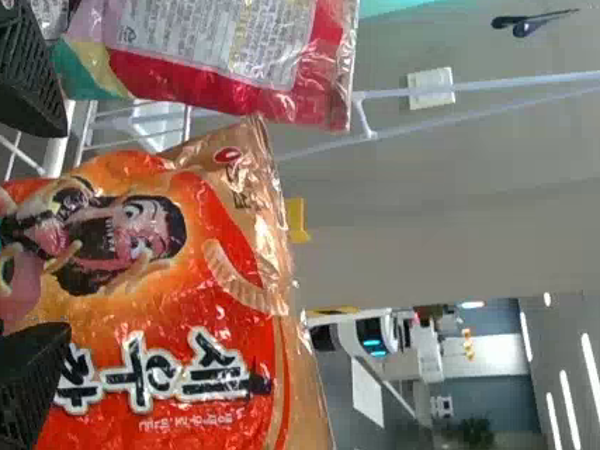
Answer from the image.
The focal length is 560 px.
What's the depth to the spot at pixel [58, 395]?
21.1 centimeters
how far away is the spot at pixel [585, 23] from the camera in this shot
142.8 centimeters
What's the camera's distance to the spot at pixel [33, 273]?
21.2 centimeters
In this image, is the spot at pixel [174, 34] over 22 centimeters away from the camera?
Yes
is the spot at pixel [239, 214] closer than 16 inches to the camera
Yes
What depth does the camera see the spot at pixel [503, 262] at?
166.7 centimeters
